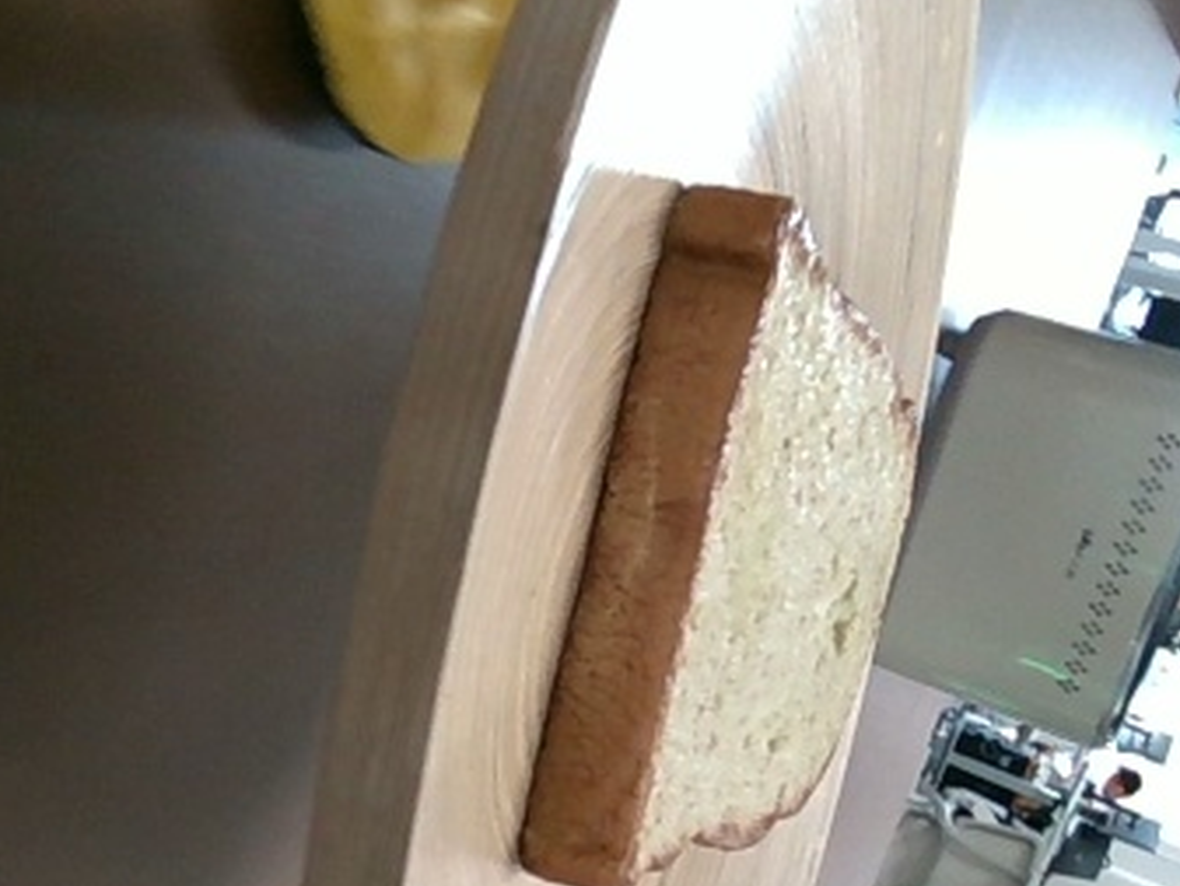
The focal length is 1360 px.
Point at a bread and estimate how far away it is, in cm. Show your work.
Position in the image: (744, 544)
Endpoints: (665, 867), (814, 244)
Size in the image = √((814 − 665)² + (867 − 244)²) = 641 px
Real size ≈ 9.3 cm
Distance = focal length × real size / size in the image = 1360 × 9.3 / 641 = 19.7 cm
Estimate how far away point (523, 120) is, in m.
0.11
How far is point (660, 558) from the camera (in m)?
0.18
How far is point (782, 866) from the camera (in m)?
0.33
